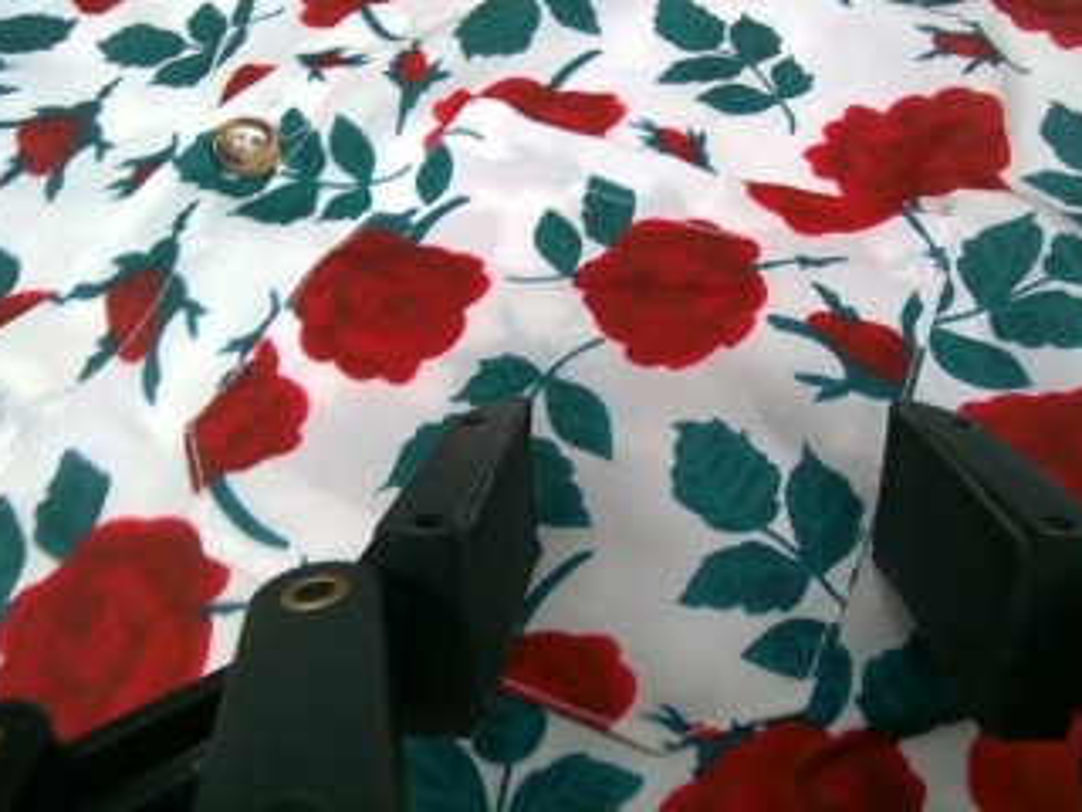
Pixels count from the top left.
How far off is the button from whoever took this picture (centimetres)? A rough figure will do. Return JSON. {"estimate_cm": 14}
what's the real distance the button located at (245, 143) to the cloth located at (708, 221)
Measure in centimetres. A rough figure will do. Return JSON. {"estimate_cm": 9}
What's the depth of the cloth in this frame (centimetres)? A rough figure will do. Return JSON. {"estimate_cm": 14}
